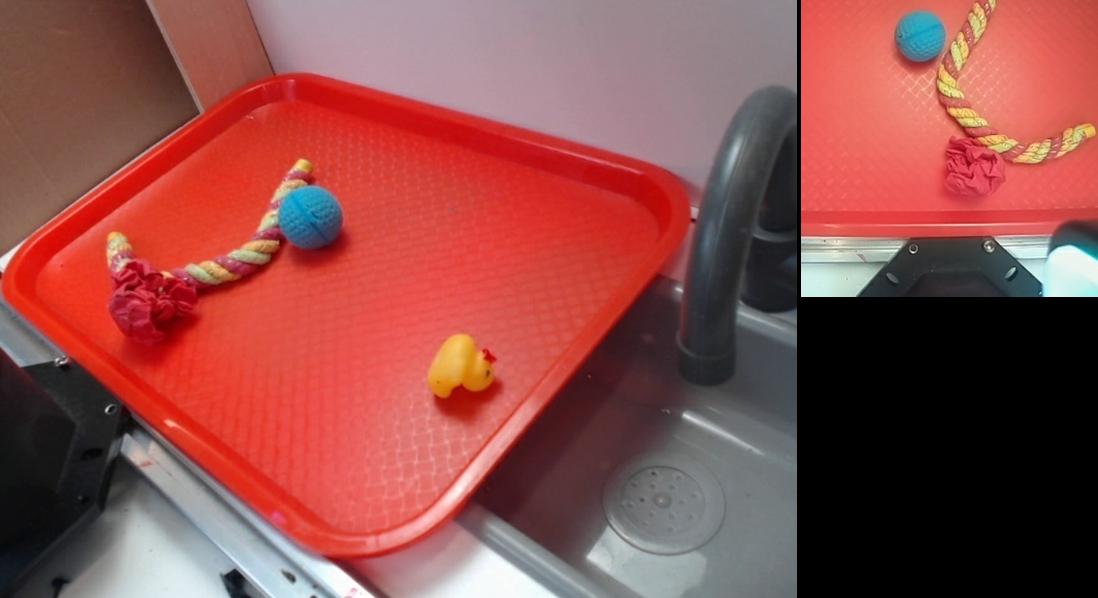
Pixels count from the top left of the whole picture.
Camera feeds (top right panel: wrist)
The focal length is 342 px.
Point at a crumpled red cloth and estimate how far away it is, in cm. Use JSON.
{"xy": [972, 166], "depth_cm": 24.9}
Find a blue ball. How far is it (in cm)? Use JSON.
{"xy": [920, 36], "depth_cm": 25.7}
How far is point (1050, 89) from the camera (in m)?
0.293
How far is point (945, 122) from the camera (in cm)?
28.5
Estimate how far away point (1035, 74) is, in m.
0.293
